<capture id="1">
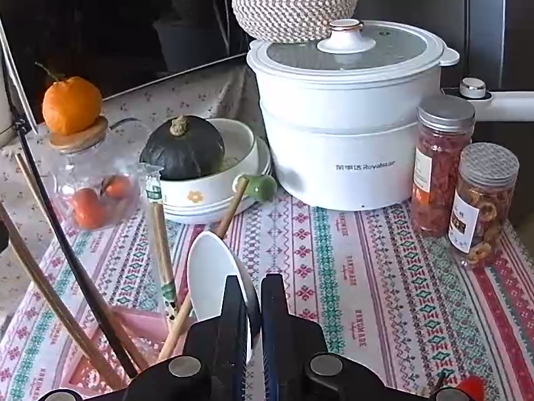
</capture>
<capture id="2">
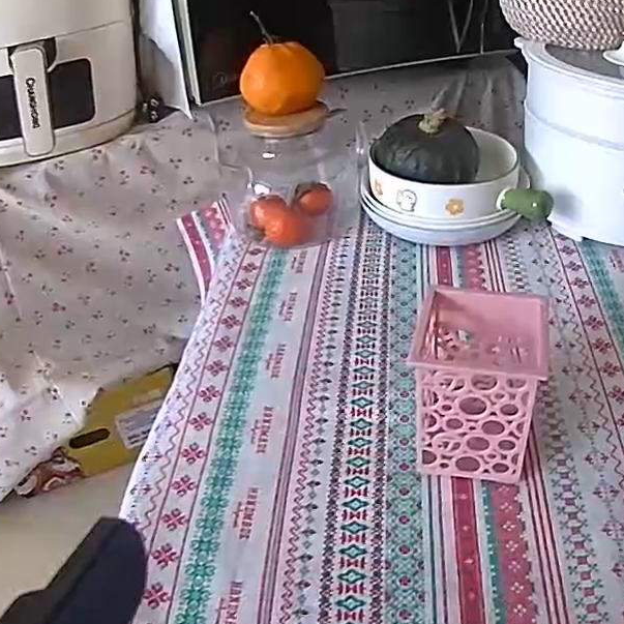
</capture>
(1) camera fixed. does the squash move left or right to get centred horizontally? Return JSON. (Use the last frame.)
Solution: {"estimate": "left"}
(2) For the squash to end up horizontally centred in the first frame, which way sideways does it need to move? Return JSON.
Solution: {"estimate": "right"}
